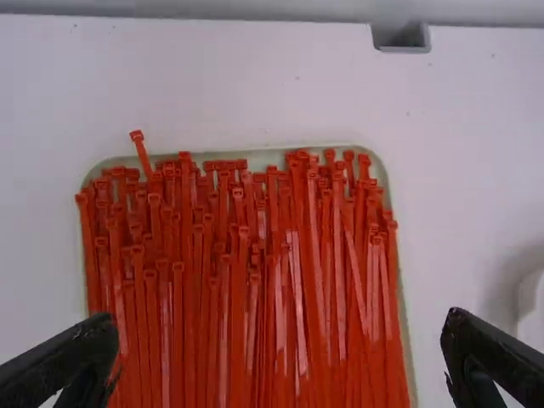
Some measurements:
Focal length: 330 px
The lateral correction needed for the bracket at 399,36 is to the right.
Counting only the direction the gripper points, the bracket at 399,36 is ahead of the jaw tips by 34.1 cm.
In the wrist camera frame, the gripper points at the bracket at 399,36 by going up.
